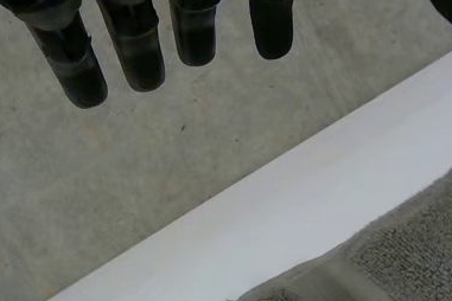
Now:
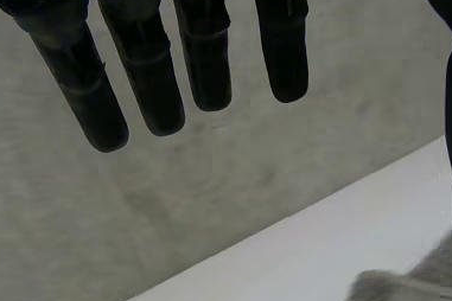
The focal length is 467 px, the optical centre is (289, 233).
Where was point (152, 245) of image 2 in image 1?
[341, 77]
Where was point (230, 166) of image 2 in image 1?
out of view
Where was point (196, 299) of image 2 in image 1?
[395, 116]
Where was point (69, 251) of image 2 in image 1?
[273, 85]
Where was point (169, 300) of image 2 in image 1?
[367, 121]
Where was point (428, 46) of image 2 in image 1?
out of view
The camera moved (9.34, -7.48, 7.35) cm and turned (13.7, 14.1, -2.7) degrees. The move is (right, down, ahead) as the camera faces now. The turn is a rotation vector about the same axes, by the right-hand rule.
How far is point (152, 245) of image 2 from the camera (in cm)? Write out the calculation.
In image 1: (341, 77)
Lens distortion: small
Corrected for the turn = (341, 77) rotated by (-13.7, -14.1, 2.7) degrees = (230, 194)
Parallax in x = 230 − 152 = 78 px
Pixels from centre = 230 − 289 = -59 px
Depth = (focal length × move right − pixels from centre × move ahead) / parallax = (467 × 9.34 − (-59) × 7.35) / 78 = (4361.78 − (-433.65)) / 78 = 4795.43 / 78 = 61.5 cm
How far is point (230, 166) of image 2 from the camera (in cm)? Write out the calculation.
In image 1: out of view, so can't triangulate
Estimated depth ≈ 65.8 cm
